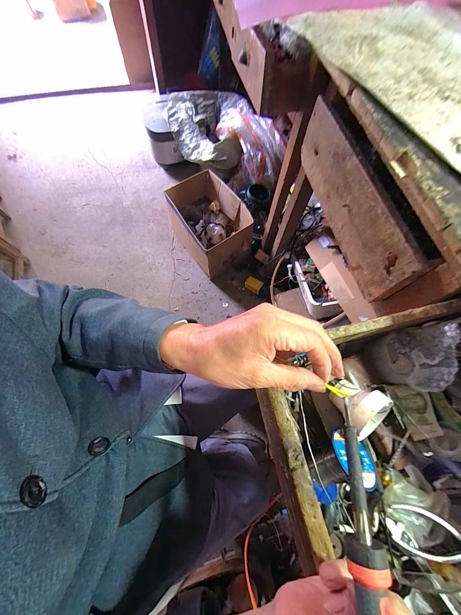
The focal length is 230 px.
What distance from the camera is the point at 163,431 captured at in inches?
15.76

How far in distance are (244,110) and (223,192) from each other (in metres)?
0.464

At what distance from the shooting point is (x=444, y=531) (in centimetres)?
28.6

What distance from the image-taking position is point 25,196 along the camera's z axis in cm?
120.8

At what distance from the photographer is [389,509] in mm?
293

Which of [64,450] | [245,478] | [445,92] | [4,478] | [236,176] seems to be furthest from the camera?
[236,176]

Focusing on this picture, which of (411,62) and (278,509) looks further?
(278,509)

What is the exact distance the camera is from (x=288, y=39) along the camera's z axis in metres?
0.526

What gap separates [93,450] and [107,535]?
8.5 cm

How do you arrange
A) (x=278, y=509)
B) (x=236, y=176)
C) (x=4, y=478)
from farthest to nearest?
1. (x=236, y=176)
2. (x=278, y=509)
3. (x=4, y=478)

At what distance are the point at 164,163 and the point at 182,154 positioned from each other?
0.560 feet

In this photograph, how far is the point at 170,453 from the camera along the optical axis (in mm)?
381

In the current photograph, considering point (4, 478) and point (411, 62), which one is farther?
point (411, 62)

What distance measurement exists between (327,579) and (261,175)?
1.300 metres

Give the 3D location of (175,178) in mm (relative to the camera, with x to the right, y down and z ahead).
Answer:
(-321, -759, 1372)

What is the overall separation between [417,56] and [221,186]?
754 mm

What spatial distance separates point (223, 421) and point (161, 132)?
1315 millimetres

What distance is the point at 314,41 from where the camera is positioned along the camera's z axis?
15.21 inches

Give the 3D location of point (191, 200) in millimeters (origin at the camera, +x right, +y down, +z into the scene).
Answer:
(-184, -501, 1093)

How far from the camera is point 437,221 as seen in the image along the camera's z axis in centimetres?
26.8

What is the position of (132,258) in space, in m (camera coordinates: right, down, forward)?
(-0.484, -0.241, 1.149)

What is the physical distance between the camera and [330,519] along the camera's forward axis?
0.979 feet
